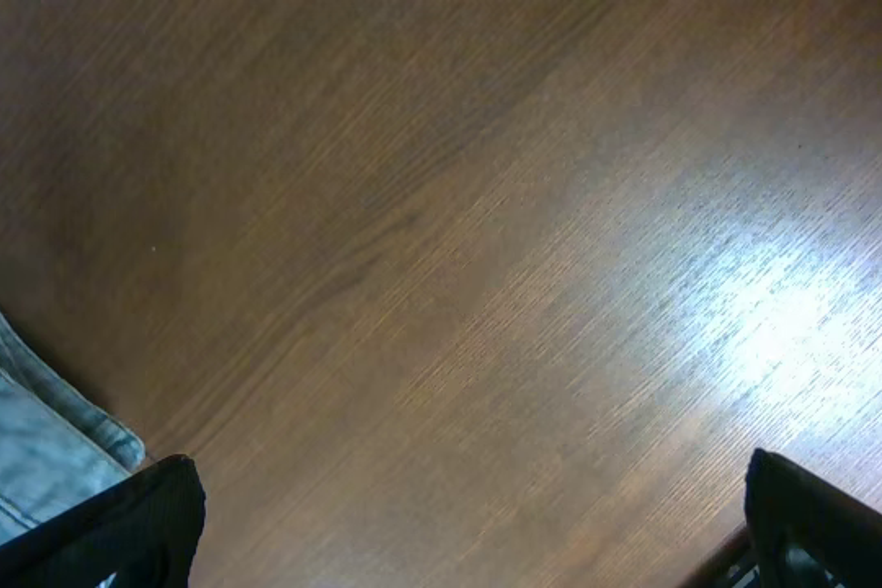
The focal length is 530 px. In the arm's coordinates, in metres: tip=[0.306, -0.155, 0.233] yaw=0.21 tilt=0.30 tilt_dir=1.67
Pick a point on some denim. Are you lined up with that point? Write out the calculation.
Denim: pixel (36, 449)
Where the gripper would land: (442, 297)
Offset right in the image ≈ -0.261 m
Offset up in the image ≈ -0.101 m
Image right, in the arm's axes = (cos(yaw), sin(yaw)) = (cos(0.21), sin(0.21)) = (0.978, 0.208)
Image up, in the arm's axes = (-sin(yaw), cos(yaw)) = (-0.208, 0.978)
Move = offset right × image right + offset up × image up = -0.261 × (0.978, 0.208) + (-0.101) × (-0.208, 0.978) = (-0.234, -0.153) m
Target = tip + move = (0.306, -0.155) + (-0.234, -0.153) = (0.072, -0.308) m
Length of the move = √((-0.234)² + (-0.153)²) = 0.280 m
Lined up (within 0.02 m)? 0.280 ≥ 0.02, so no
